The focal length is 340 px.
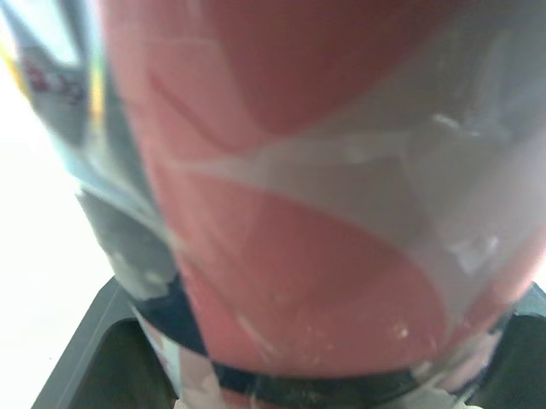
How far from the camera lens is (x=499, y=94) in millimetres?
49

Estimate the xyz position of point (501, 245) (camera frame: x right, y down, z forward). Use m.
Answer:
(0.044, 0.008, 0.065)

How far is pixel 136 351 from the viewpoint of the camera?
0.065 metres

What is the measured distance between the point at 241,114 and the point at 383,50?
0.020 m

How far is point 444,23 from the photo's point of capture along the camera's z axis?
43 millimetres

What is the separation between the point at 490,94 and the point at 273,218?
0.121ft

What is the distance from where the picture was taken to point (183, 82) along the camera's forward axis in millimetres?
45

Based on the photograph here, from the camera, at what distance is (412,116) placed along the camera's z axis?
0.047 meters

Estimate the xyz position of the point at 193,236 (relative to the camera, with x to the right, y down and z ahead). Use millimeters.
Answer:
(-13, 5, 53)

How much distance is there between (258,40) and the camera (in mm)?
42

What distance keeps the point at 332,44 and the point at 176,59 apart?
0.067 feet

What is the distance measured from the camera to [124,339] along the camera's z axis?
6.2cm

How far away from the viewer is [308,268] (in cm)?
5.4

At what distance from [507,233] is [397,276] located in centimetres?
2.7

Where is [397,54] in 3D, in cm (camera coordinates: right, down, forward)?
(1.6, -2.0, 4.4)

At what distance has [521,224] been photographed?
0.066 metres

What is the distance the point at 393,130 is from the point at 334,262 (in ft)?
0.071
